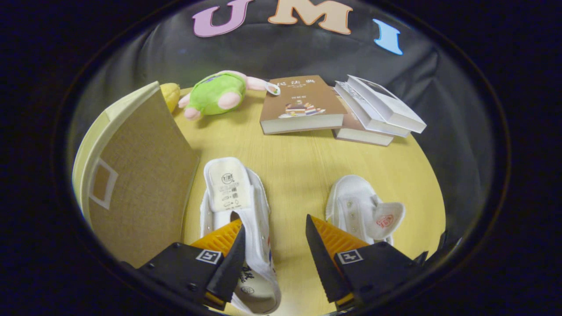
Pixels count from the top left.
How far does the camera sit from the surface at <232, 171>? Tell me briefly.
Looks like 5.8 in.

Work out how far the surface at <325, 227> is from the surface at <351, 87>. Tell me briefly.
Roughly 18.2 in.

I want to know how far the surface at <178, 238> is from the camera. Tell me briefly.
About 5.5 in from the camera.

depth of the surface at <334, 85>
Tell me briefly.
Close to 22.4 in.

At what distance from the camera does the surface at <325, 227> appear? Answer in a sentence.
Its depth is about 4.4 in.

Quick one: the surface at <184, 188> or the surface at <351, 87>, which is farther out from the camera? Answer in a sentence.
I'd go with the surface at <351, 87>.

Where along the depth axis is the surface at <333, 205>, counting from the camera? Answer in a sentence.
That's 6.8 in.

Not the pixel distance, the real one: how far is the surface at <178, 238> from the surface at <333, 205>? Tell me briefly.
Approximately 9.3 in.

